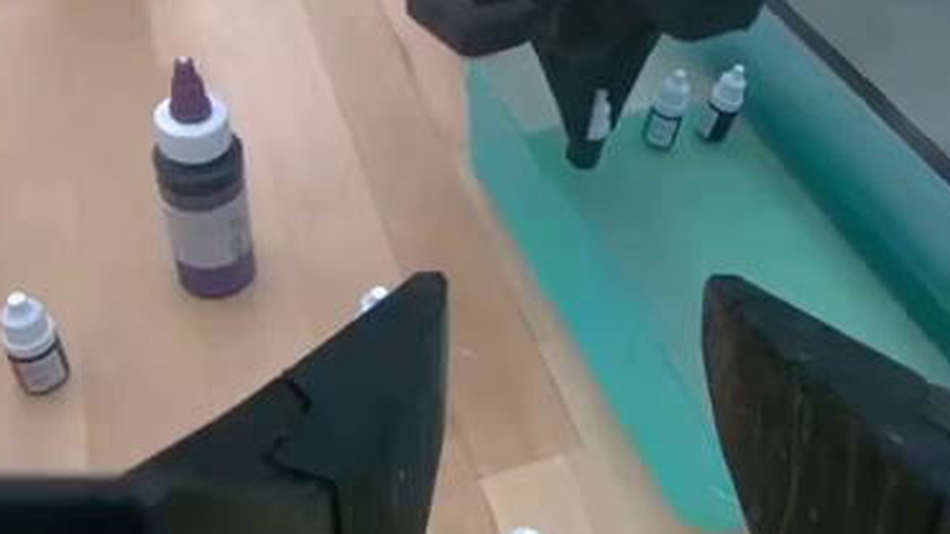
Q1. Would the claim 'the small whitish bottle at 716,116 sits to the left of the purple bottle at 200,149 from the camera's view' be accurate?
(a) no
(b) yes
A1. (a) no

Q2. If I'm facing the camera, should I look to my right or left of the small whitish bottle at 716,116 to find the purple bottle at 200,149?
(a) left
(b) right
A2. (b) right

